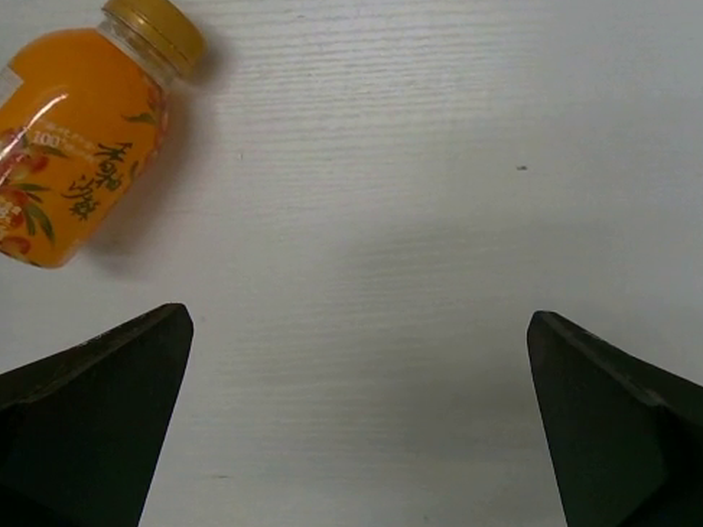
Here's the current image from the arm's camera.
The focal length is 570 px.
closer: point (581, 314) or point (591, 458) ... point (591, 458)
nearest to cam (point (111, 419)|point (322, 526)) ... point (111, 419)
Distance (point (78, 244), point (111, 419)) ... 15.5 cm
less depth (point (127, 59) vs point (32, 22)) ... point (127, 59)
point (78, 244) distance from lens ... 24.5 cm
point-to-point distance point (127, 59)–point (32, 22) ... 9.2 cm
